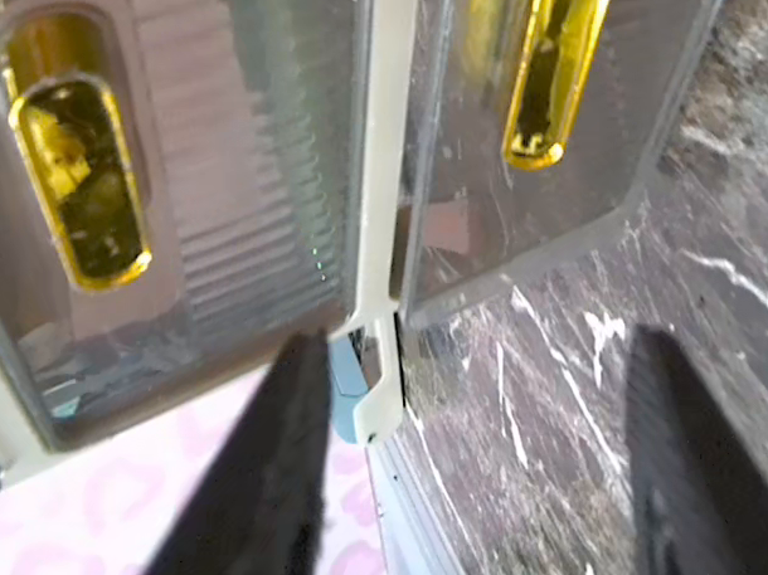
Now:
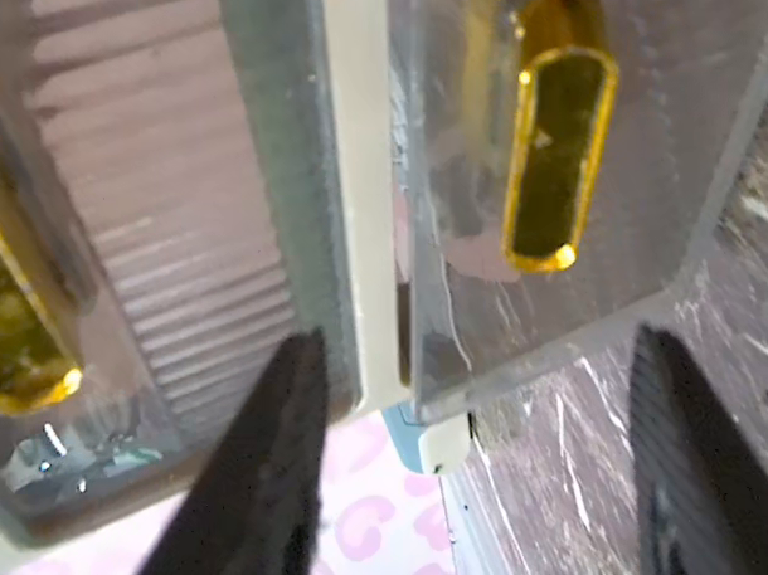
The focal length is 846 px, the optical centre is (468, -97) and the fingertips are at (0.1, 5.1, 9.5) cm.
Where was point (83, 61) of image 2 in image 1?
out of view
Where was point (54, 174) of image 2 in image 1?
[144, 73]
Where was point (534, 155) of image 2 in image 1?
[538, 57]
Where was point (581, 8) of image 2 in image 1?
out of view
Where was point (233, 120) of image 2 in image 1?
[280, 38]
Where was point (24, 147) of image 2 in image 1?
[127, 46]
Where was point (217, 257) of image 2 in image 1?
[252, 167]
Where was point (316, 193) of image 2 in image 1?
[344, 106]
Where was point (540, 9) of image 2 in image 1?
out of view
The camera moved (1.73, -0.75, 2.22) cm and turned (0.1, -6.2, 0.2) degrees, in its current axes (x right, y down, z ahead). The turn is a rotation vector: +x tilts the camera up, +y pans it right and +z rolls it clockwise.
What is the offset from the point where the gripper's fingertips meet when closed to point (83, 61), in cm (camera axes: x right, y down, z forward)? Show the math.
Match in image 1: out of view, so can't triangulate
Depth ~ 9.2 cm
Right of the camera = (x - centre x) * depth / focal length = (83 - 468) * 9.2 / 846 = -4.2 cm
Down from the camera = (y - centre y) * depth / focal length = (61 - (-97)) * 9.2 / 846 = 1.7 cm
Offset = (right, down, depth) - fingertips = (-4.2, 1.7, 9.2) - (0.1, 5.1, 9.5) = (-4.3, -3.4, -0.3) cm
Between the fingers? no
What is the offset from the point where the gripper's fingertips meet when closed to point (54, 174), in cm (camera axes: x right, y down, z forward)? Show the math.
Match in image 1: (144, 73)
Lens distortion: small
With the camera's turn undone = (144, 73) rotated by (-0.1, 6.2, -0.2) degrees = (246, 70)
Parallax in x = 246 - 54 = 192 px
Pixels from centre = 246 - 468 = -222 px
Depth = (focal length * move right - pixels from centre * move ahead) / parallax = (846 * 1.73 - (-222) * 2.22) / 192 = (1463.58 - (-492.84)) / 192 = 1956.42 / 192 = 10.2 cm
Right of the camera ~ -5.0 cm
Down from the camera ~ 3.1 cm
Offset = (right, down, depth) - fingertips = (-5.0, 3.1, 10.2) - (0.1, 5.1, 9.5) = (-5.1, -2.0, 0.7) cm
Between the fingers? no
